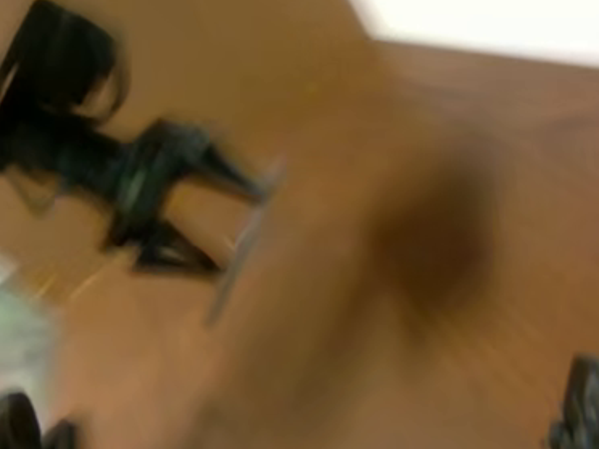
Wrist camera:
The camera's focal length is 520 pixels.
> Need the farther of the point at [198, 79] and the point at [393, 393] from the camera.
the point at [198, 79]
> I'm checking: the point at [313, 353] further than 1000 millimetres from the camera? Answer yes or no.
no
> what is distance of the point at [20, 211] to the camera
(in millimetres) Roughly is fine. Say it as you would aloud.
eight hundred seventy-one millimetres
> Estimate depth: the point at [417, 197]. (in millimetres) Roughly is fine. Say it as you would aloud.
five hundred eighty-one millimetres
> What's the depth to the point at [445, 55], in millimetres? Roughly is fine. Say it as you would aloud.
seven hundred sixty-three millimetres
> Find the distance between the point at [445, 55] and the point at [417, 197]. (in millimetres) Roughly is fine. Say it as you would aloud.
two hundred ninety-three millimetres
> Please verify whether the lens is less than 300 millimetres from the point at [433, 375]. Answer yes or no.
no
